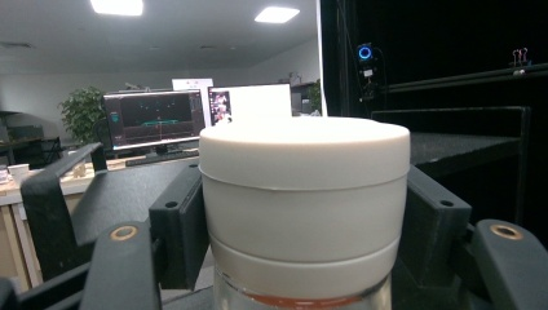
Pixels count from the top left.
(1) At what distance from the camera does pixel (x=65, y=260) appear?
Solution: 0.15 meters
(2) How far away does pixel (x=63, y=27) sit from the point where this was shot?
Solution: 3.45 meters
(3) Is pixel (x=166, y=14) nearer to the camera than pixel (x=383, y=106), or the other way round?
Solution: pixel (x=383, y=106)
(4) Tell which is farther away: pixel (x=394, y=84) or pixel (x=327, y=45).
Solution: pixel (x=327, y=45)
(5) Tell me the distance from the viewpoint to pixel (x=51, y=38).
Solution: 3.63 meters
